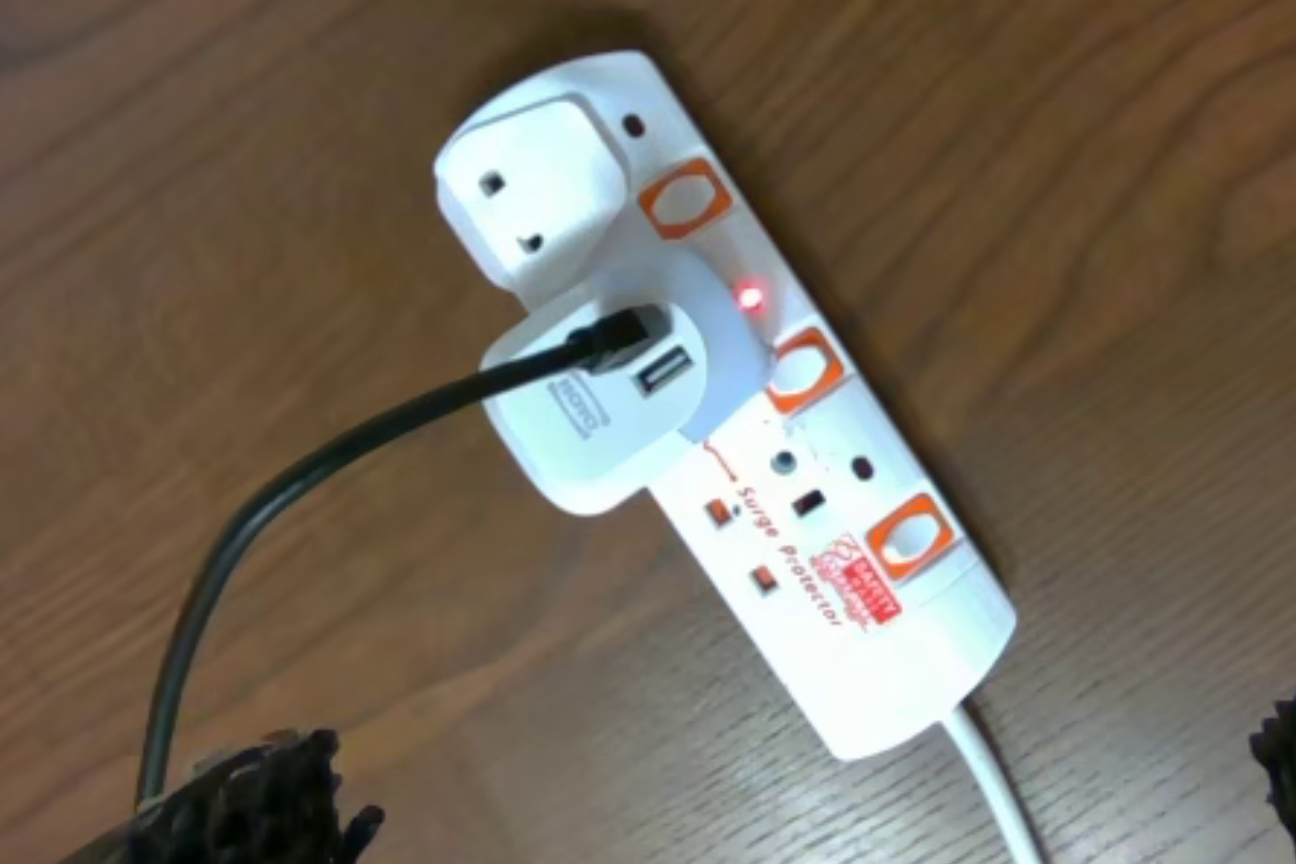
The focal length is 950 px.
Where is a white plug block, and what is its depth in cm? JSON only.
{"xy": [810, 512], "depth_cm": 25.7}
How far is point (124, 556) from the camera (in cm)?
31.2
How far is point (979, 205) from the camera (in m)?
0.268
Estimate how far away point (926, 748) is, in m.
0.291
